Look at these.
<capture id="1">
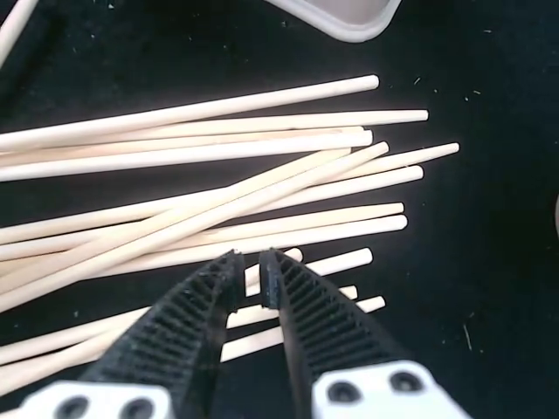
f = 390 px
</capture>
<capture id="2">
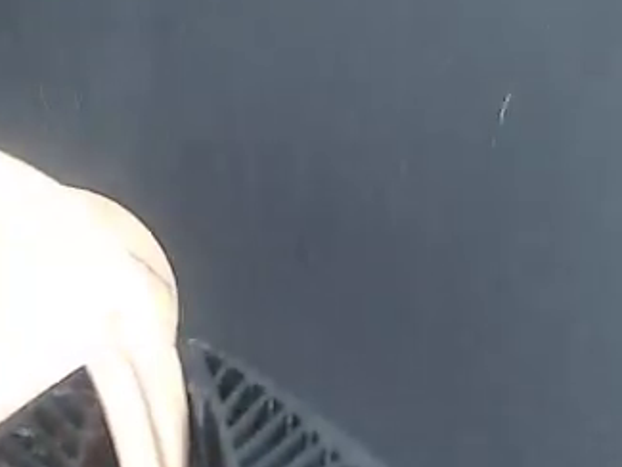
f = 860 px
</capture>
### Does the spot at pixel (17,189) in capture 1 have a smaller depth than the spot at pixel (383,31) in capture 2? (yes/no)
yes

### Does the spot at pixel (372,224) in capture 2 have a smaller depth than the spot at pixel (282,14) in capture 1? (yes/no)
no

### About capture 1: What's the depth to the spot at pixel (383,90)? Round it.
around 17 cm

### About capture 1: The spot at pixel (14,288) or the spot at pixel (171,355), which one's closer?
the spot at pixel (171,355)

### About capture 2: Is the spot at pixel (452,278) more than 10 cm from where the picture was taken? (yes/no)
yes

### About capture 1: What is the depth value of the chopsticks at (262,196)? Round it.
around 16 cm

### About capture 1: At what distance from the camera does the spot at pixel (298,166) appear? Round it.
around 16 cm

